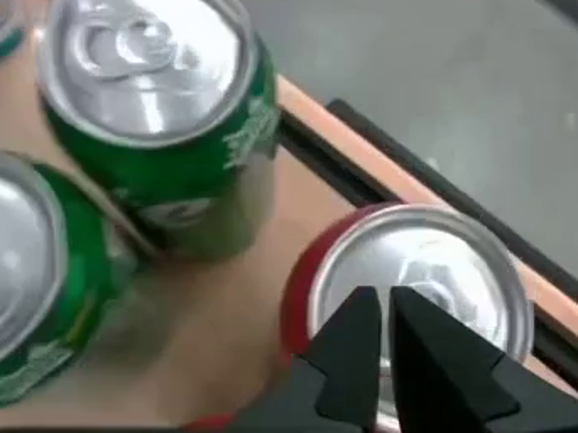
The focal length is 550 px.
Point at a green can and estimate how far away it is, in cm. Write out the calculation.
Pixel: (154, 66)
Endpoints: (44, 107), (276, 107)
Span in the image = 276 - 44 = 232 px
True span ~ 5.7 cm
Depth = focal length * true span / span in the image = 550 * 5.7 / 232 = 13.5 cm
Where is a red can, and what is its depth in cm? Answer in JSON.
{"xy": [399, 244], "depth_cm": 12.5}
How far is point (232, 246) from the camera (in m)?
0.226
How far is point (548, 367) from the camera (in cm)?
28.3
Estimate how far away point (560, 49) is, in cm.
135.6
